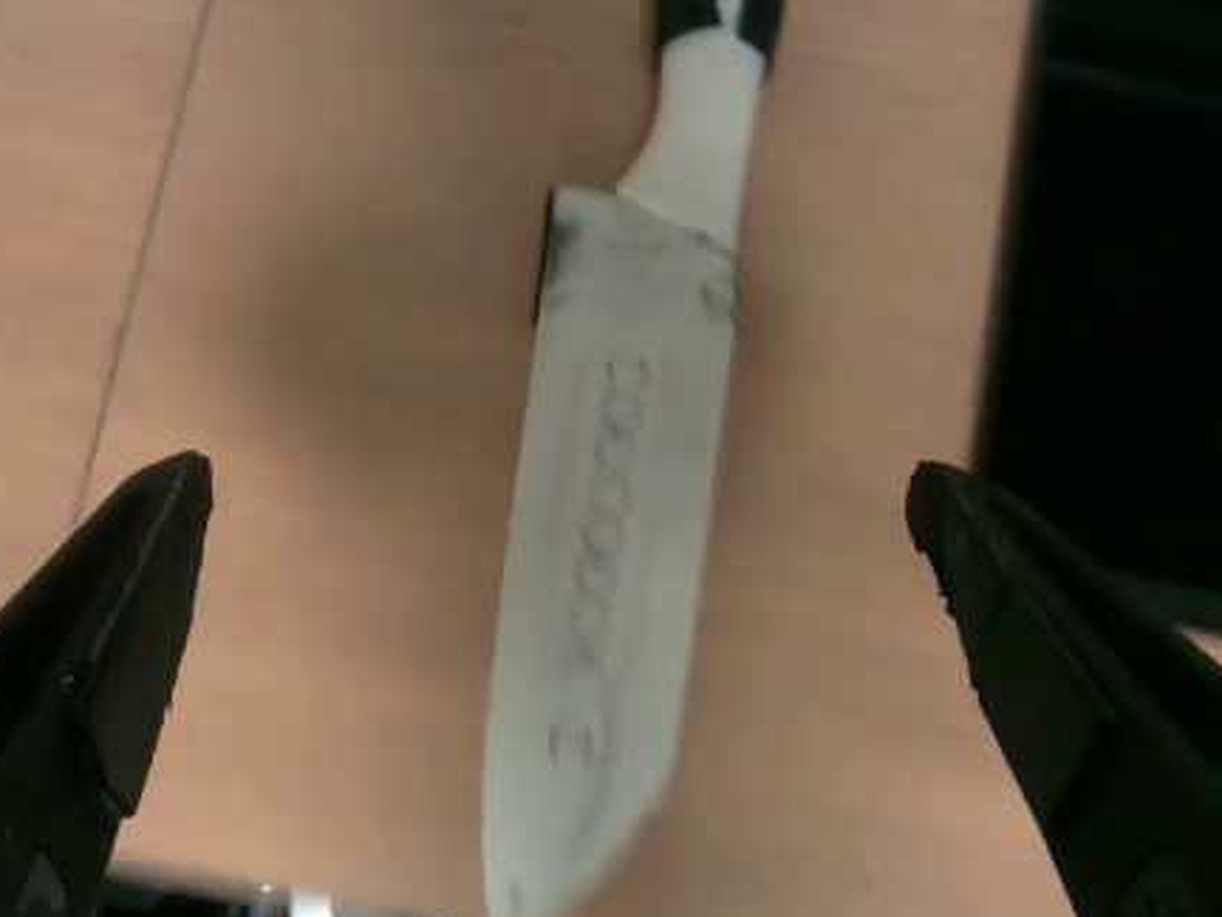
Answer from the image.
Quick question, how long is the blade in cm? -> 14.7
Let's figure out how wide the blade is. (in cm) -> 3.9
